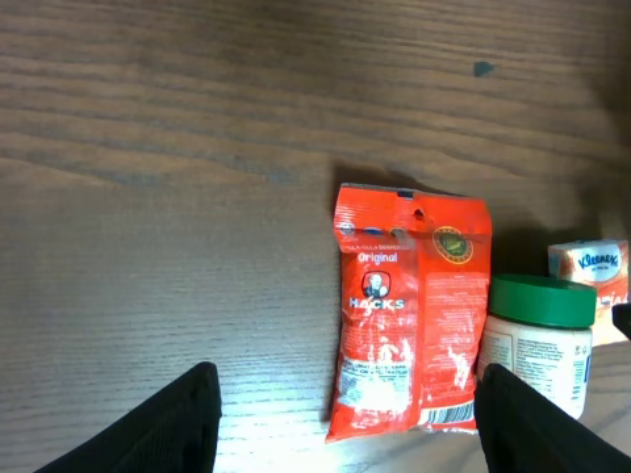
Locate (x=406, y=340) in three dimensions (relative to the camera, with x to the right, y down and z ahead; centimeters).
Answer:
(5.6, 6.4, 25.6)

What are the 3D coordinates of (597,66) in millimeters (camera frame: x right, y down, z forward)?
(212, -128, 304)

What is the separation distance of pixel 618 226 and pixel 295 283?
10.06 inches

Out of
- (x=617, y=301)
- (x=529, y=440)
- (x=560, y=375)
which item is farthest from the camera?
(x=617, y=301)

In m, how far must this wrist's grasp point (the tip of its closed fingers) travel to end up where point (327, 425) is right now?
0.214

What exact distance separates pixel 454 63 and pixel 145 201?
220 millimetres

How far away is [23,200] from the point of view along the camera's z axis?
0.249m

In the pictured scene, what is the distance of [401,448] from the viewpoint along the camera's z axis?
0.297 meters

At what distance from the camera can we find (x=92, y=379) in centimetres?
26.2

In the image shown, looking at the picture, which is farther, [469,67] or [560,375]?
[469,67]

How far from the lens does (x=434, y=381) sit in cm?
26.2

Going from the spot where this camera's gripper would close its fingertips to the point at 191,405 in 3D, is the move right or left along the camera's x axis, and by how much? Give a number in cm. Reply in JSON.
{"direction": "left", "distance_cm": 3.0}

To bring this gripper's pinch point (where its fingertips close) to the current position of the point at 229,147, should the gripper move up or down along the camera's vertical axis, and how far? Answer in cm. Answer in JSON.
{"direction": "up", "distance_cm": 8.8}

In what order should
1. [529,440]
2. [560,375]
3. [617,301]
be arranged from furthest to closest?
[617,301] > [560,375] > [529,440]

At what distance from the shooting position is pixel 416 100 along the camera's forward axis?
0.283 meters

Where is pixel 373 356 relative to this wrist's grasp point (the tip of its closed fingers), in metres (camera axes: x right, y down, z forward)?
(0.030, 0.039, 0.162)

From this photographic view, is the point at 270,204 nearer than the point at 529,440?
No

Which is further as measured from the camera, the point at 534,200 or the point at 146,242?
the point at 534,200

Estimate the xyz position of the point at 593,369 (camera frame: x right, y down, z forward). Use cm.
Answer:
(22.1, 10.6, 32.1)

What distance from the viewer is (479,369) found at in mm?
272

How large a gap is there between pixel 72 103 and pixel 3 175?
0.055 metres

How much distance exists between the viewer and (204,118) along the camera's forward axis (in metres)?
0.262

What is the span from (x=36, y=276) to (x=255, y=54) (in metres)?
0.182

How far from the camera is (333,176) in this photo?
10.91 inches

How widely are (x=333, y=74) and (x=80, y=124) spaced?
152mm

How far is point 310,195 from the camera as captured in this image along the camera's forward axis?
276mm

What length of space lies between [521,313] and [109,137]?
10.41 inches
